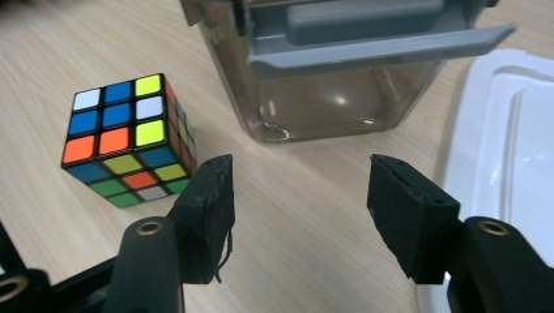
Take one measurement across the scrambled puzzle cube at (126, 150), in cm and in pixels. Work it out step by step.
Actual size ≈ 7.6 cm
Edges: (111, 84), (139, 202)
Size in pixels = √((139 - 111)² + (202 - 84)²) = 121 px
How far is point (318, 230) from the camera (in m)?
0.175
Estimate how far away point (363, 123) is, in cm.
19.4
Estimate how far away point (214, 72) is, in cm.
25.7
